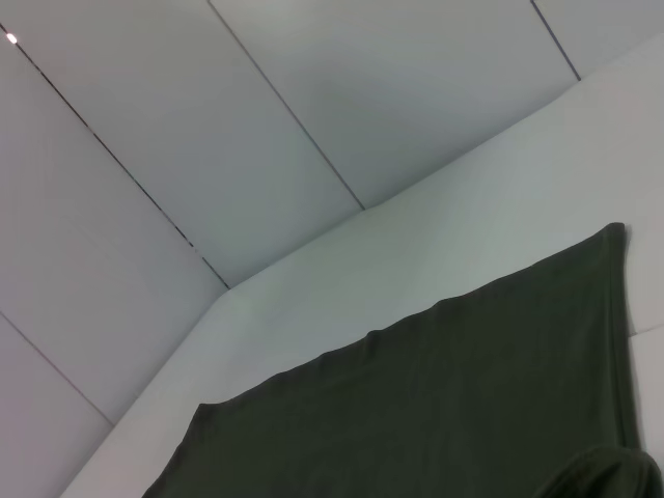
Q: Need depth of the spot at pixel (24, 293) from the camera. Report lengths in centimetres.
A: About 100.6 centimetres
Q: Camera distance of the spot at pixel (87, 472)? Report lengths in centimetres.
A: About 90.7 centimetres
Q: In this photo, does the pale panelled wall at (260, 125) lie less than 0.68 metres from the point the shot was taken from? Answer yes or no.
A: No
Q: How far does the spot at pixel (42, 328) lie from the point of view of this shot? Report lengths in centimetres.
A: About 100.7 centimetres
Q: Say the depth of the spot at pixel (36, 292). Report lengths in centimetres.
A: About 102.3 centimetres
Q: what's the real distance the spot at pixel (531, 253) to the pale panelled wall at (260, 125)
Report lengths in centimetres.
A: About 64.0 centimetres
